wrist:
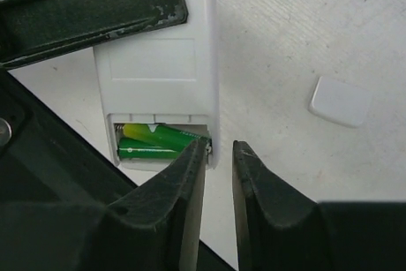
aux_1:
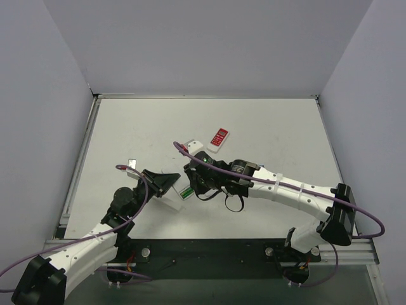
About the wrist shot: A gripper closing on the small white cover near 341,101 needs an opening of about 0.05 m.
